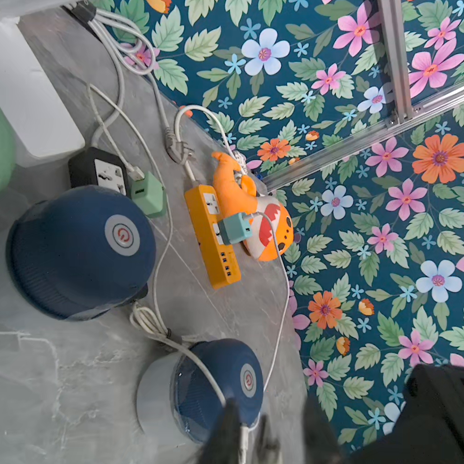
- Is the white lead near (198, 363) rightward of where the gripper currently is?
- No
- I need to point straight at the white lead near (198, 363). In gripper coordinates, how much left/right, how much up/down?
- Left: 7.2 cm / down: 14.0 cm
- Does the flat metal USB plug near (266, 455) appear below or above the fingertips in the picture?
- Below
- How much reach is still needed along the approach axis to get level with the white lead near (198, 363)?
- 14.4 cm
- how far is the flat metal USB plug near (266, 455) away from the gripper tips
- 1.1 cm
